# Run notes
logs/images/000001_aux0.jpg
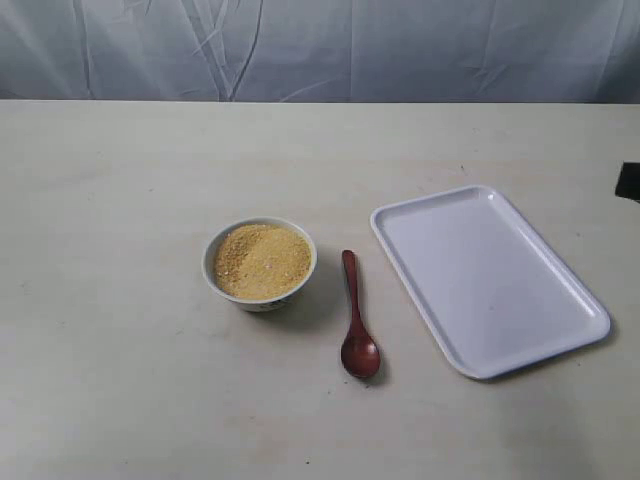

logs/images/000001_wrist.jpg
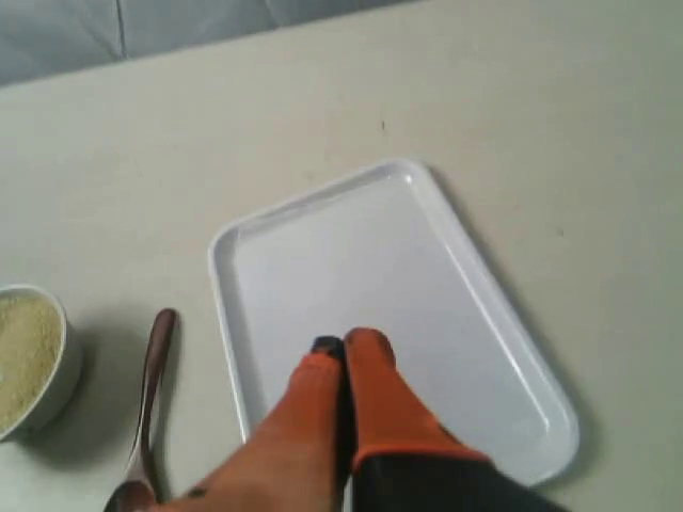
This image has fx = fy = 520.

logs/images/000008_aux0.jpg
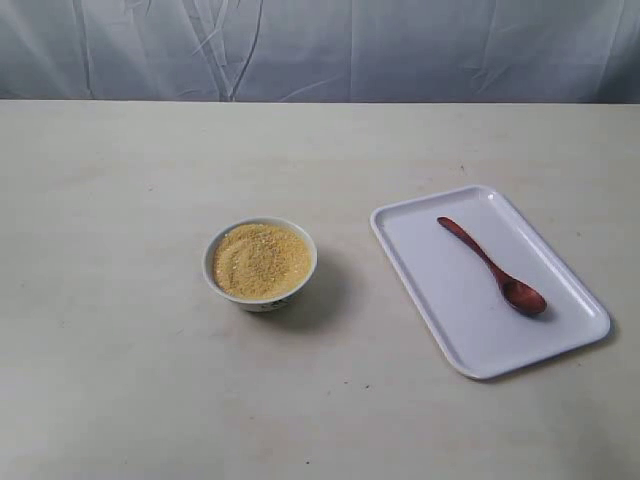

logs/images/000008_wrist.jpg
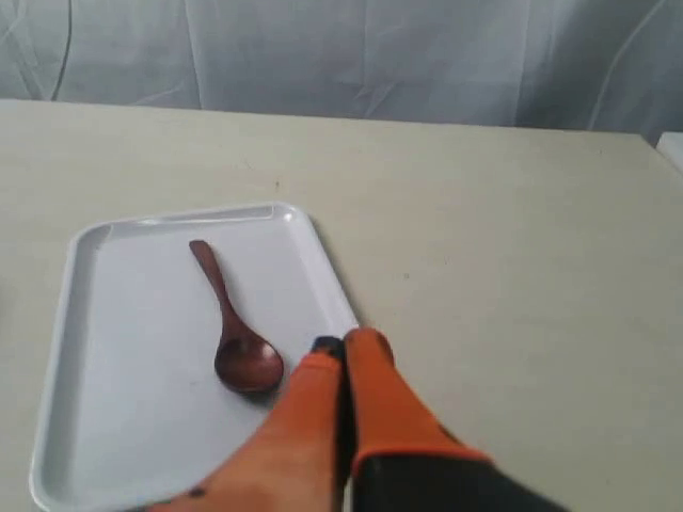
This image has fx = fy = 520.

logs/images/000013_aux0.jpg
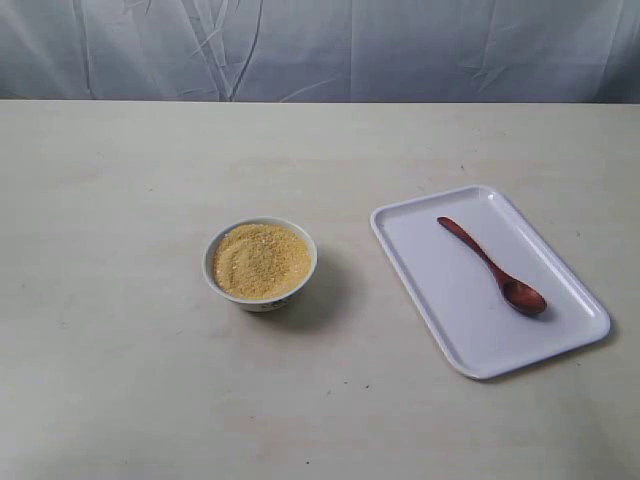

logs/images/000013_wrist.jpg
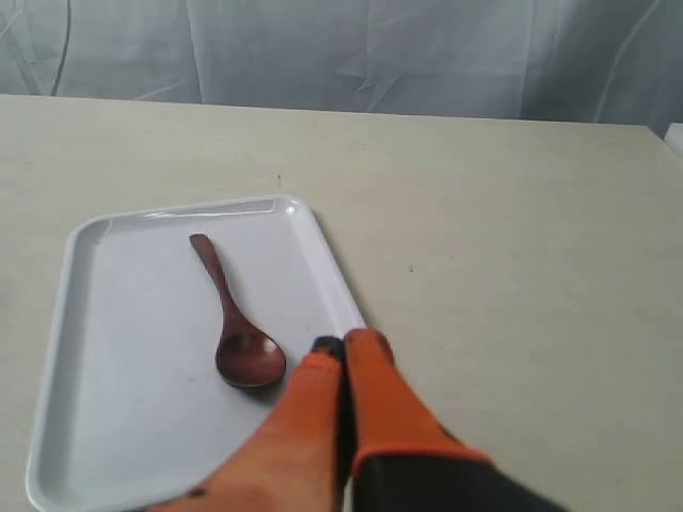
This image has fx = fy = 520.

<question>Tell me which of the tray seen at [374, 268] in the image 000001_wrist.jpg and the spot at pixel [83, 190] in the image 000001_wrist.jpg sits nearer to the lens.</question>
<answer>the tray seen at [374, 268] in the image 000001_wrist.jpg</answer>
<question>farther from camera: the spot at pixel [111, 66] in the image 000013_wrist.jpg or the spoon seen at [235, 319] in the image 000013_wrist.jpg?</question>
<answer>the spot at pixel [111, 66] in the image 000013_wrist.jpg</answer>
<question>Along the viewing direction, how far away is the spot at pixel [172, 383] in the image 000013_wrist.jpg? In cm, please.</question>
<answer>32.6 centimeters</answer>
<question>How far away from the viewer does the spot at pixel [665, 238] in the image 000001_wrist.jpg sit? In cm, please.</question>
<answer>36.4 centimeters</answer>
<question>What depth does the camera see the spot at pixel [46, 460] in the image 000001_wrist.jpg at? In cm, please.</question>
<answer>38.0 centimeters</answer>
